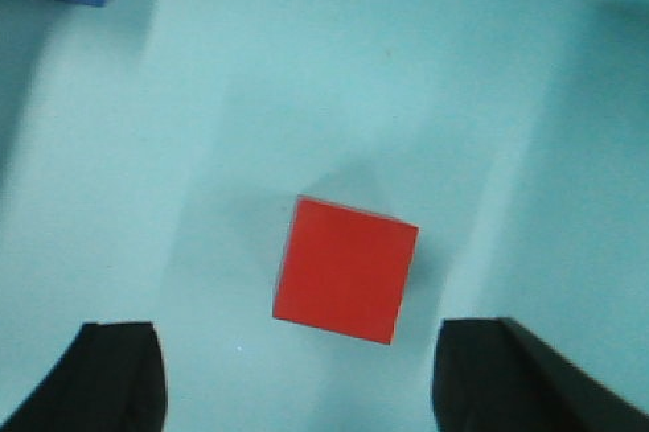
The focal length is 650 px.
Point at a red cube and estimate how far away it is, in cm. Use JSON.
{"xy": [344, 270], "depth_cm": 18.2}
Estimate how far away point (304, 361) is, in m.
0.229
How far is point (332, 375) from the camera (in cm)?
22.9
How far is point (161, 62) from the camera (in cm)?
22.7
